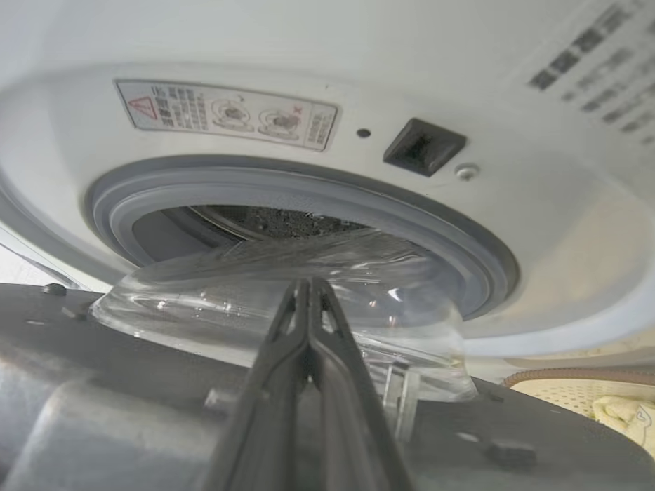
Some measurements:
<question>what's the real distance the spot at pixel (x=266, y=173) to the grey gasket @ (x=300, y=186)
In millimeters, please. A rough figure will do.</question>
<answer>15 millimeters</answer>
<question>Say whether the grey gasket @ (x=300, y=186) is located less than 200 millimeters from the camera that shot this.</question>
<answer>Yes</answer>
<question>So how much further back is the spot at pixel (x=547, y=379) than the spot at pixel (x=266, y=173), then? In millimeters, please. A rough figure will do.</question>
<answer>282 millimeters</answer>
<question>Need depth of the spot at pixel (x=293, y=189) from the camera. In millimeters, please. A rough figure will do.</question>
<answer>142 millimeters</answer>
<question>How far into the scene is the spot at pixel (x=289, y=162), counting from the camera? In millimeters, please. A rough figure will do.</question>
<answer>131 millimeters</answer>
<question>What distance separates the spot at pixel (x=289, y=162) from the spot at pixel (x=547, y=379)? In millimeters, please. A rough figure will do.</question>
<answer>443 millimeters</answer>
